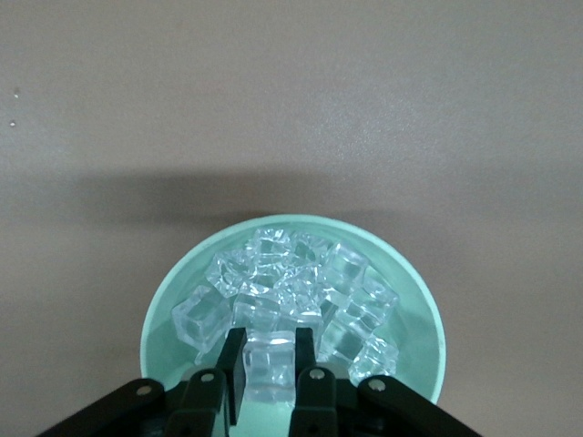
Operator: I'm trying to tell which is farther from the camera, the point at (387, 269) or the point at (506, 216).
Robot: the point at (506, 216)
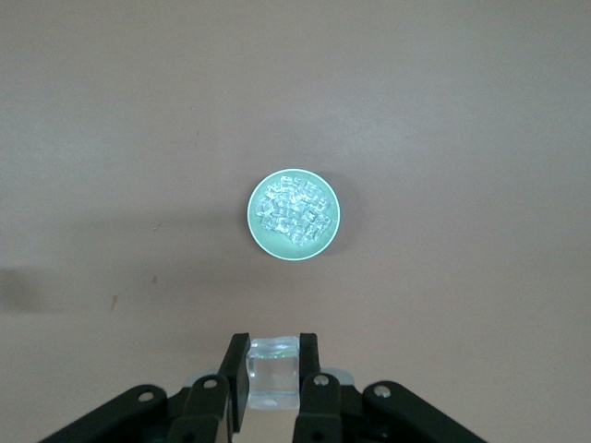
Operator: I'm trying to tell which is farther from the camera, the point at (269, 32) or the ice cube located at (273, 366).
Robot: the point at (269, 32)
